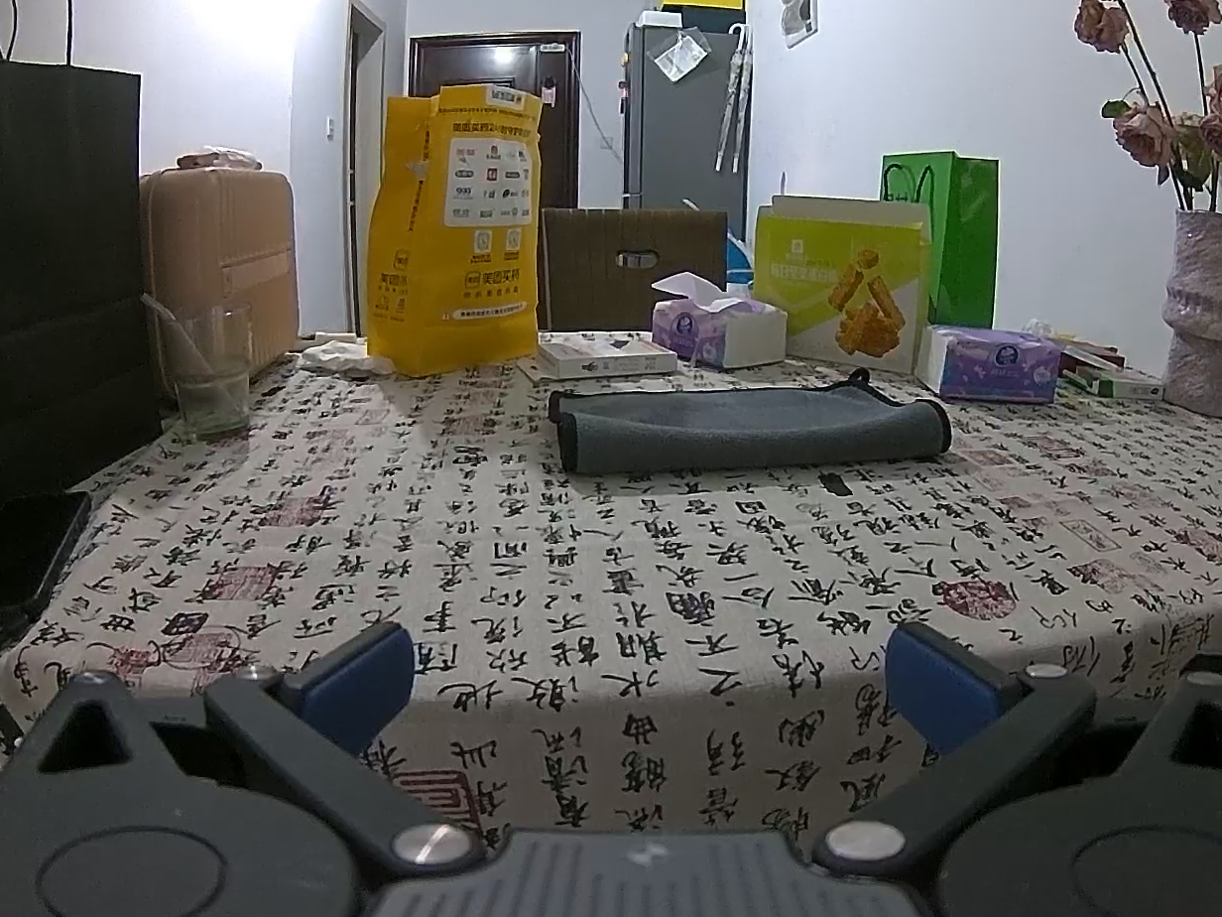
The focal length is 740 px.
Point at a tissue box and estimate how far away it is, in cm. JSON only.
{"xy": [718, 328], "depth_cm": 77.7}
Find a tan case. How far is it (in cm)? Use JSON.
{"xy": [217, 230], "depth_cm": 58.1}
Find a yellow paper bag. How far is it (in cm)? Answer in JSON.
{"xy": [454, 293], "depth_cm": 73.1}
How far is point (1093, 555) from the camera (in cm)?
37.6
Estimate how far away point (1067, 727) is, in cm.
7.4
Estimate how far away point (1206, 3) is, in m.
0.464
